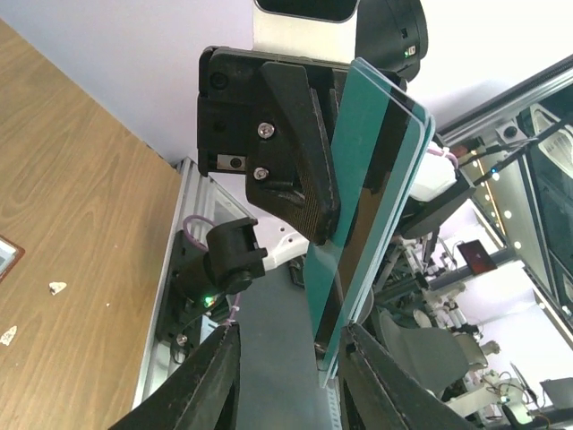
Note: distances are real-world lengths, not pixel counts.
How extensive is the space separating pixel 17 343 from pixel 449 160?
497 millimetres

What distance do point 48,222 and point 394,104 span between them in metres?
0.437

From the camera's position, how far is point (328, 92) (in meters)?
0.144

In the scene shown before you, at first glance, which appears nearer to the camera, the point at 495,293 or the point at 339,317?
the point at 339,317

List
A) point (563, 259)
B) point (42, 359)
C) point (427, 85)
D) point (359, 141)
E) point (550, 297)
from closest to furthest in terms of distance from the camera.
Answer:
point (359, 141) < point (42, 359) < point (427, 85) < point (550, 297) < point (563, 259)

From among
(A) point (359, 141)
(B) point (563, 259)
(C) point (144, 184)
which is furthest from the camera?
(B) point (563, 259)

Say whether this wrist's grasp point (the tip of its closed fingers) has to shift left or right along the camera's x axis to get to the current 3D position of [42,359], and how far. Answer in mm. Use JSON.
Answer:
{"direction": "left", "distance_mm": 227}

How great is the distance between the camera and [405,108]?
0.072 meters

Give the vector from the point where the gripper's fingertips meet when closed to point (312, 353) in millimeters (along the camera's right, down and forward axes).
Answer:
(60, 270, 697)

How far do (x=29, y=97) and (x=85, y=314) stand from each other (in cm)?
30.3

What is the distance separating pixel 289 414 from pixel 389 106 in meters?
0.648

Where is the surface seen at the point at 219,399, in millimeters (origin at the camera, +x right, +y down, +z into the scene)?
(-15, 41, 78)

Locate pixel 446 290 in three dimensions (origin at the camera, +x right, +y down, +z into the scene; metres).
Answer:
(1.593, 0.711, 3.454)

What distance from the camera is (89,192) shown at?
1.541 ft

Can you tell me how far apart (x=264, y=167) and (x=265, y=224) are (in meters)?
0.330

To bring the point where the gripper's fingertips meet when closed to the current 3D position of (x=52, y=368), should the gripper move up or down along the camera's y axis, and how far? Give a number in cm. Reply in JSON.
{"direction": "down", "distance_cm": 10.7}

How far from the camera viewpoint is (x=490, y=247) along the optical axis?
374.1 centimetres

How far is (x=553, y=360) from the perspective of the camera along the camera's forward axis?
3.269 meters

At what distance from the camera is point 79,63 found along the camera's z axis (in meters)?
0.568

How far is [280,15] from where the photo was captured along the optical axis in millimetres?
145

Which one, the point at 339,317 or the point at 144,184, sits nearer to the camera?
the point at 339,317

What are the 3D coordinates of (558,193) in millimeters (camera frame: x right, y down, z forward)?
(3147, -297, 4003)

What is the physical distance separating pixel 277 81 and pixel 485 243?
4263 mm

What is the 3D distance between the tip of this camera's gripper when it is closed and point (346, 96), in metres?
0.074

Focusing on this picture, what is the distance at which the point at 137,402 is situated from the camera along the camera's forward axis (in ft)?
1.258

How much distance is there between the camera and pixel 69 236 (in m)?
0.412
